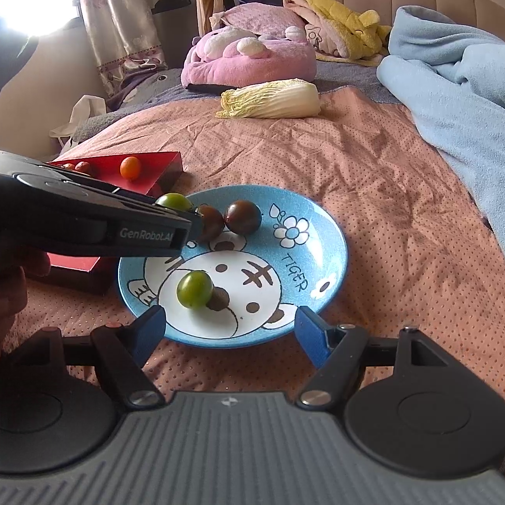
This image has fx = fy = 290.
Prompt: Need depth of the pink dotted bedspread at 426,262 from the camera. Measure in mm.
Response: It's 223 mm away.

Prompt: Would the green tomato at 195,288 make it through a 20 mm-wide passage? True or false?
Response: False.

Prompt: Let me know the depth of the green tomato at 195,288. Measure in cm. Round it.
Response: Approximately 23 cm.

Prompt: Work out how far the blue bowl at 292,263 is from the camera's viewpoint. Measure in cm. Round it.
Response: Looks like 27 cm.

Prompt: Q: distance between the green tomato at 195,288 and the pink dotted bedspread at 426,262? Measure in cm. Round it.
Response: roughly 21 cm

